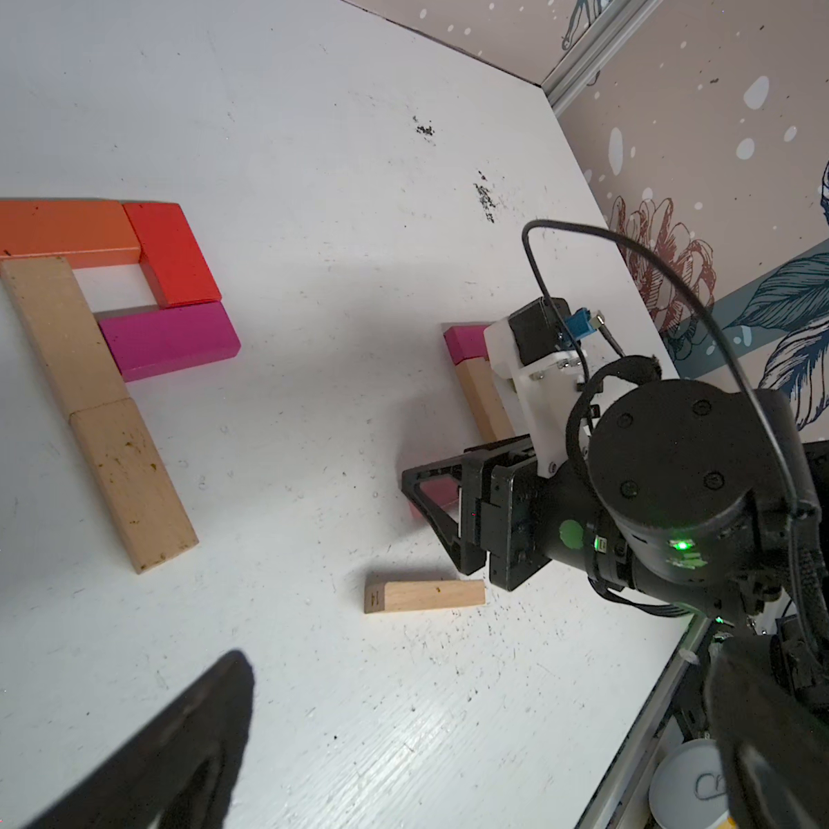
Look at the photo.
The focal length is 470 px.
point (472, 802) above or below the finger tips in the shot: below
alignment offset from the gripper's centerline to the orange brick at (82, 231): left by 20.3 cm, then up by 5.5 cm
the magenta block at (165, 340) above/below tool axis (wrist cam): up by 0.5 cm
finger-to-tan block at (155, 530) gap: 19.2 cm
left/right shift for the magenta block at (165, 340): left by 16.5 cm
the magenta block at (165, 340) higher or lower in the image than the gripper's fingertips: higher
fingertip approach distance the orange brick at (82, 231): 18.9 cm
